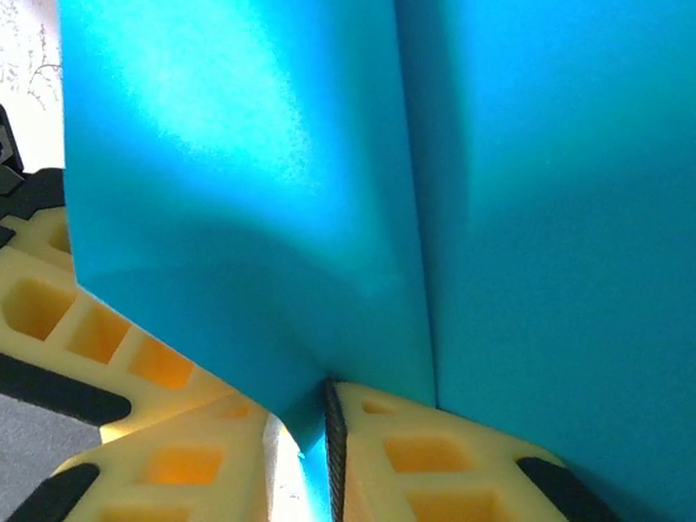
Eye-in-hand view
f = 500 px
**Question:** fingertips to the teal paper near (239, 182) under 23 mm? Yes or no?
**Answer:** no

